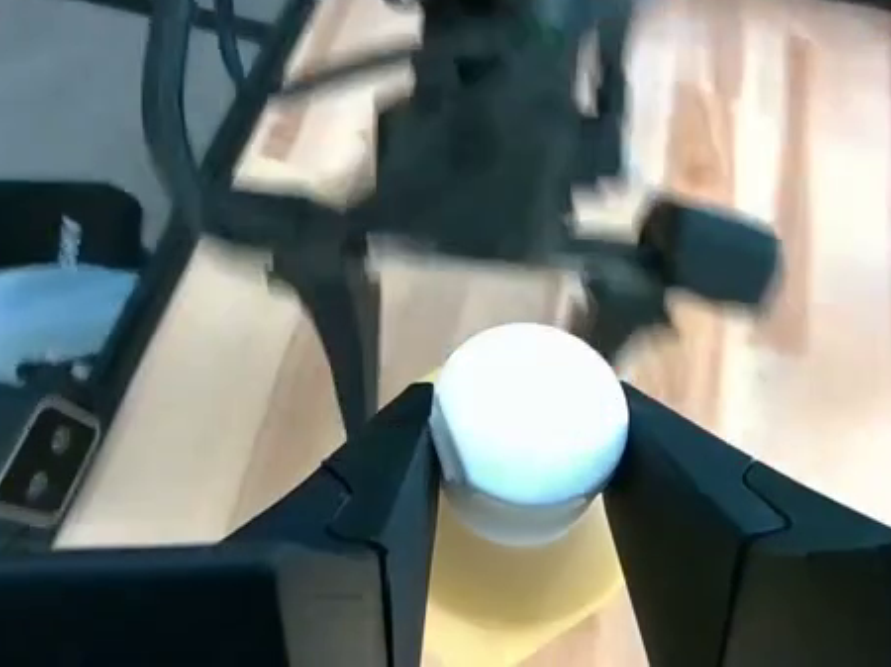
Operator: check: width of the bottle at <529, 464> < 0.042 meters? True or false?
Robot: true
